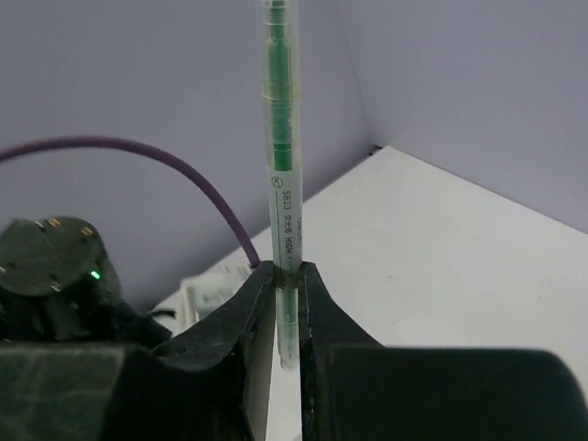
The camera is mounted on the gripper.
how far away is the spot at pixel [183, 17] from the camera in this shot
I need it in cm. 70.4 cm
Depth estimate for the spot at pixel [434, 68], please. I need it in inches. 28.4 in
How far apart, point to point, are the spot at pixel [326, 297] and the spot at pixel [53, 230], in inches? 8.3 in
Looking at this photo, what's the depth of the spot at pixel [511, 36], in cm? 56.7 cm
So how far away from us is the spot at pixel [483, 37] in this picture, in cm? 60.6 cm
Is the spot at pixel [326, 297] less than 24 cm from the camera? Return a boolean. true
